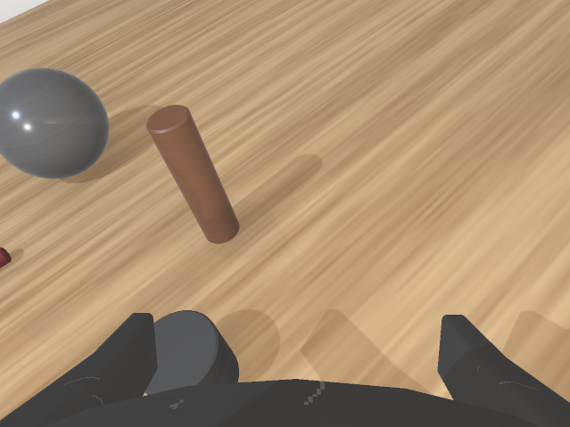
<question>Is my end effector aligned on the cylinder at [194, 171] inside 0.038 metres?</question>
<answer>no</answer>
<question>Is my end effector aligned on the cylinder at [191, 353] inside 0.02 metres?</question>
<answer>no</answer>
<question>Could you work out how far sideways the hand must move to line up with the ball at [47, 123]?</question>
<answer>left: 0.136 metres</answer>
<question>In this image, is pixel [143, 136] less than 0.4 metres from the tips of the fingers?</question>
<answer>yes</answer>
<question>How far must the end effector travel sideways and vertically to aim directly at pixel [28, 139]?</question>
<answer>left: 0.146 metres and up: 0.042 metres</answer>
<question>The cylinder at [194, 171] — how far ahead of the fingertips along the approach axis?</question>
<answer>0.077 metres</answer>
<question>lateral offset of pixel [351, 163] from the end effector's fingertips.</question>
<answer>right: 0.030 metres</answer>
